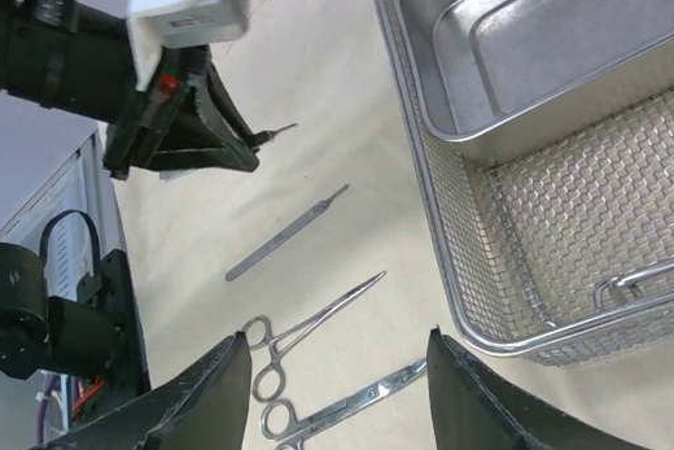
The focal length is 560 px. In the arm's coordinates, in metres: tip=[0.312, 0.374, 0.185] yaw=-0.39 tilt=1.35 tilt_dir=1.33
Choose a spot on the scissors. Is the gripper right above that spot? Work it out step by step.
Scissors: at (355, 293)
Spot straight below the gripper: (524, 433)
Gap right in the picture: about -0.099 m
Gap up in the picture: about 0.100 m
Picture right, in the arm's axes = (cos(yaw), sin(yaw)) = (cos(-0.39), sin(-0.39)) = (0.925, -0.380)
Picture up, in the arm's axes = (-sin(yaw), cos(yaw)) = (0.380, 0.925)
Move = gap right * picture right + gap up * picture up = -0.099 * (0.925, -0.380) + 0.100 * (0.380, 0.925) = (-0.054, 0.130) m
New position = tip + move = (0.312, 0.374) + (-0.054, 0.130) = (0.258, 0.504) m
Length of the move = sqrt((-0.054)^2 + 0.130^2) = 0.141 m
Lined up (within 0.02 m)? 0.141 >= 0.02, so no
